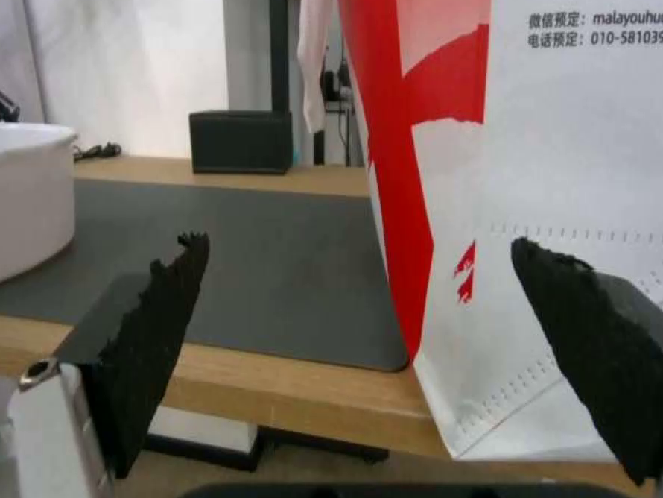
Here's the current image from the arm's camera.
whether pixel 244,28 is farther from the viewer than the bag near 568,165 yes
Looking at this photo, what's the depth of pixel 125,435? 8.1 centimetres
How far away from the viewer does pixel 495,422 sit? 18.3 centimetres
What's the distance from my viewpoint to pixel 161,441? 129.5 centimetres
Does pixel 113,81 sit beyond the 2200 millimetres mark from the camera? no
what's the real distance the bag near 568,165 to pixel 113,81 106.4 centimetres
